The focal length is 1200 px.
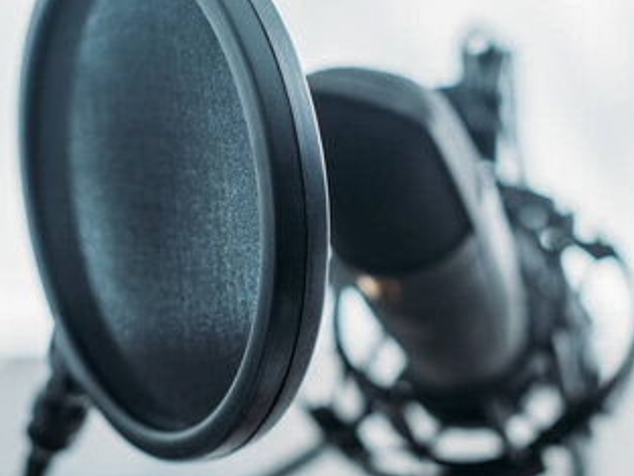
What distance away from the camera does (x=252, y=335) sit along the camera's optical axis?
32cm

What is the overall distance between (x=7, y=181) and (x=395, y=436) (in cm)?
117

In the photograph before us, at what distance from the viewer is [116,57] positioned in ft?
1.37

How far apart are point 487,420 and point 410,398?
0.12 ft

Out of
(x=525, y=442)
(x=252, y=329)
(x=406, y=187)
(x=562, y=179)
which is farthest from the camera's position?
(x=562, y=179)

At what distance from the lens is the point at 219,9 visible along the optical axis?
1.05 feet

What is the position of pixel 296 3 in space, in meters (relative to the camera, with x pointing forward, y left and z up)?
(1.55, 0.03, 0.30)

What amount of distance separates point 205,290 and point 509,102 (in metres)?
0.22

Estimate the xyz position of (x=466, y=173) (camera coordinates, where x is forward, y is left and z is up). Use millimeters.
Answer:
(430, -54, 23)

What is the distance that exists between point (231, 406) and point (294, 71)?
95mm

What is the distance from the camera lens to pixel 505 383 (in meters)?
0.53

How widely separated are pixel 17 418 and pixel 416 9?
2.55 ft

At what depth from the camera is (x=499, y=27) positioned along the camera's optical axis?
5.04 ft

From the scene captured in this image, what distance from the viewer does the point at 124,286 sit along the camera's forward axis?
16.9 inches

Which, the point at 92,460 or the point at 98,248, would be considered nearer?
the point at 98,248

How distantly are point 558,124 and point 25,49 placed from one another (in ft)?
3.73

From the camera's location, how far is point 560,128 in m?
1.51

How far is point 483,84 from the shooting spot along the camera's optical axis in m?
0.53

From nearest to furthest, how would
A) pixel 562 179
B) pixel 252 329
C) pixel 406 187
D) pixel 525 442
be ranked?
pixel 252 329 → pixel 406 187 → pixel 525 442 → pixel 562 179

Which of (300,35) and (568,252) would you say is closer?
(568,252)

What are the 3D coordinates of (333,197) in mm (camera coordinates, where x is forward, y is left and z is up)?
(424, -6, 14)

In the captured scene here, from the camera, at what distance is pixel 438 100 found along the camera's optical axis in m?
0.43
